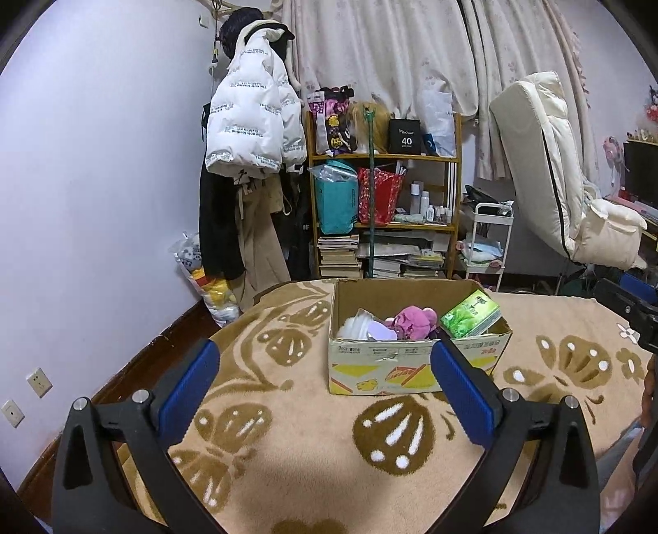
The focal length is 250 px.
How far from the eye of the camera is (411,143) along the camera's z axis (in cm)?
98.3

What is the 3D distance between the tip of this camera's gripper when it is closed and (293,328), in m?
0.374

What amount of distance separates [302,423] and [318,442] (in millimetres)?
36

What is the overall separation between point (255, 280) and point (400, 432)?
1051mm

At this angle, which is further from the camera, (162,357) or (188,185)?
(188,185)

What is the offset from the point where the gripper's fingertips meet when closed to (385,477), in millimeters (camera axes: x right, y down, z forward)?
(68, 203, 78)

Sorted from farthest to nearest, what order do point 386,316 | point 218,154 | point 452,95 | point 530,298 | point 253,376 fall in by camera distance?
point 452,95, point 218,154, point 530,298, point 386,316, point 253,376

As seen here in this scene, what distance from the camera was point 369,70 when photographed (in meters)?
1.017

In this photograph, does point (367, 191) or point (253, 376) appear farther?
point (367, 191)

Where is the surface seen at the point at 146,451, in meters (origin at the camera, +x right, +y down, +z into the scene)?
(-0.046, 0.047, 0.039)

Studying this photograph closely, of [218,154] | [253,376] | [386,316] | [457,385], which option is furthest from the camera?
[218,154]

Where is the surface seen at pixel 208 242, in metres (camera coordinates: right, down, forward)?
(-0.498, -0.110, 0.995)

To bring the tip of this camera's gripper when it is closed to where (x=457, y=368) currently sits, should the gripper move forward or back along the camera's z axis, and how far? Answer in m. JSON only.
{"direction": "back", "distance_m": 0.050}

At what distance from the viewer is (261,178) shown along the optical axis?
1.049 metres

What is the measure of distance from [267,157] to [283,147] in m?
0.164

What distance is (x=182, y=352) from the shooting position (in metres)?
1.086

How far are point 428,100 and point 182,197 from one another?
1236mm

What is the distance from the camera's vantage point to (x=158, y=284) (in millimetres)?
970

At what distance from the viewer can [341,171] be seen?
105.2 cm

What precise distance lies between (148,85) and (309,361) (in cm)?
127.1

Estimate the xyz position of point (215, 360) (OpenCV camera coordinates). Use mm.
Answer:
(-48, 40, 97)

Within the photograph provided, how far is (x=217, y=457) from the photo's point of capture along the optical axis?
23.5cm

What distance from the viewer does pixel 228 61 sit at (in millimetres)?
1000

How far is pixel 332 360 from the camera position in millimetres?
291

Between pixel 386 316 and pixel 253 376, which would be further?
pixel 386 316

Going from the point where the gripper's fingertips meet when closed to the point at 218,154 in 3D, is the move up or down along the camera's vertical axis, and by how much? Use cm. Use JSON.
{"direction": "up", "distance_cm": 39.3}

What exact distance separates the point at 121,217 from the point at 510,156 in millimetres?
1769
